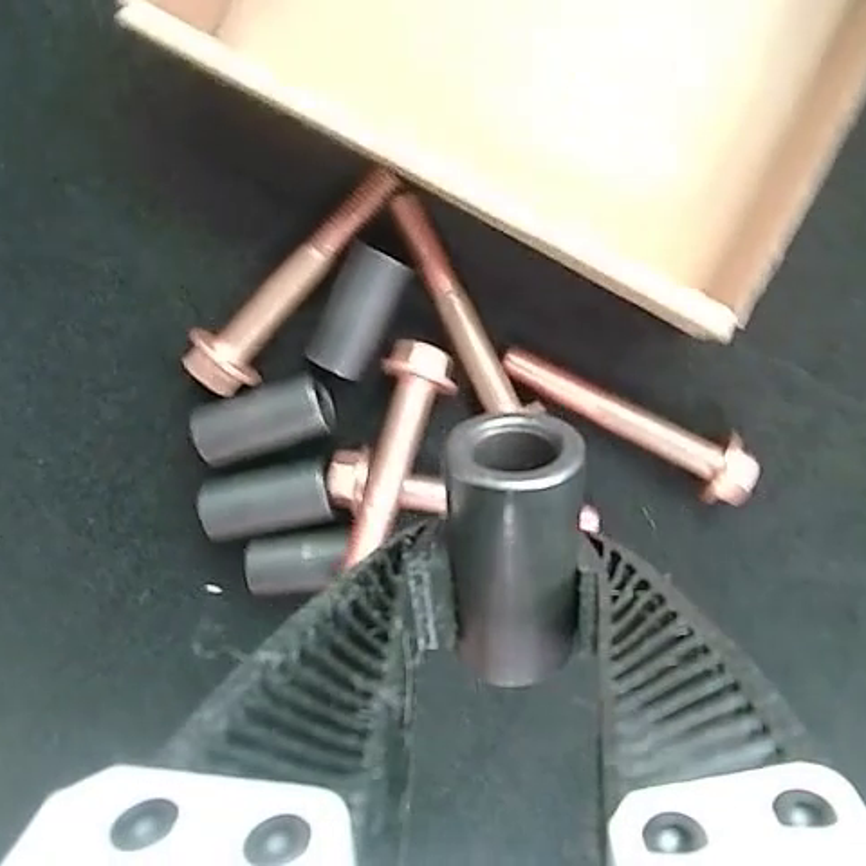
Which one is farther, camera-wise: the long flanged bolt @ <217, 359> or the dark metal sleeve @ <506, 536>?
long flanged bolt

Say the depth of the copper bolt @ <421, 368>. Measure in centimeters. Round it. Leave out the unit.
22

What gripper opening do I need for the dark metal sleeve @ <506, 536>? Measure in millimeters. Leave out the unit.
18

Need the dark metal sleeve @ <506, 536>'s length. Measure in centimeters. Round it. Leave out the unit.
4

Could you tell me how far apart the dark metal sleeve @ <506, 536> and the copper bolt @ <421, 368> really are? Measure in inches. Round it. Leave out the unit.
5

